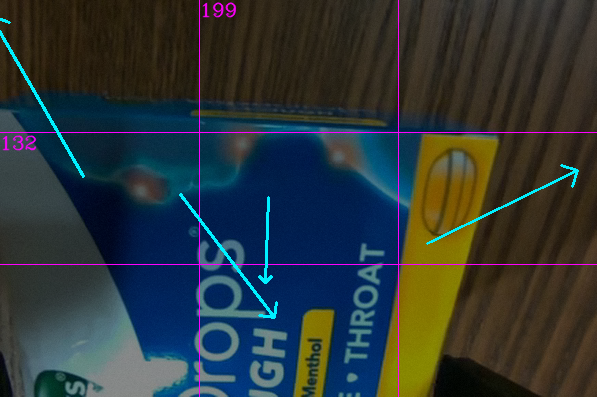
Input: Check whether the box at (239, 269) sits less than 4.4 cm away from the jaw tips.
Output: yes
